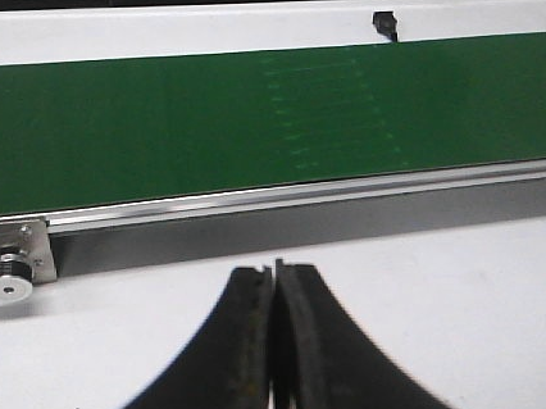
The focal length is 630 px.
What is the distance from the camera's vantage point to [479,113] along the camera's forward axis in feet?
1.579

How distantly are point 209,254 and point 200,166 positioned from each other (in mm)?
73

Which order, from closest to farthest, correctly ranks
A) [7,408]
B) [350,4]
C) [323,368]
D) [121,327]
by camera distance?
[323,368]
[7,408]
[121,327]
[350,4]

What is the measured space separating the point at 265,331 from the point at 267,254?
370 millimetres

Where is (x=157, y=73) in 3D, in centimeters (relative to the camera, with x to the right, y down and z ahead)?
(-9.0, -10.2, 48.4)

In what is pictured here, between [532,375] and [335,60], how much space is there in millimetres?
272

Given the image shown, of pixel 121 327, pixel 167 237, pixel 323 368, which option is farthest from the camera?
pixel 167 237

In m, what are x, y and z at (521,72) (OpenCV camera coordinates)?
(0.206, -0.110, 0.519)

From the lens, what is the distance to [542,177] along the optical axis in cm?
46.9

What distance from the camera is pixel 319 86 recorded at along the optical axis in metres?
0.489

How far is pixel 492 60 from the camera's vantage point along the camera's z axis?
0.526 metres

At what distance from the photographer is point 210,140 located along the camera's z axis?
0.442 meters

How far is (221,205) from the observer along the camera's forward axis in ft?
1.371

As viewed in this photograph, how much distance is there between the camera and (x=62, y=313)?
42.2cm

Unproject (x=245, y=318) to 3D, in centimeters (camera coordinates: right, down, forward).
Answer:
(-0.4, 1.8, 9.9)

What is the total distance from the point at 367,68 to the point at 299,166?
127mm

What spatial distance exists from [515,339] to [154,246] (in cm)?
26.1

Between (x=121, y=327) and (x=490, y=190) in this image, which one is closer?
(x=121, y=327)

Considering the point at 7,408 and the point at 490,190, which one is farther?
the point at 490,190

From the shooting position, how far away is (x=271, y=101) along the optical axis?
47.2 centimetres

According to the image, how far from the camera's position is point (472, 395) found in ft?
1.348

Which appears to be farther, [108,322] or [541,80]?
[541,80]

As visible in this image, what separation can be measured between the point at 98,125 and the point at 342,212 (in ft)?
0.650
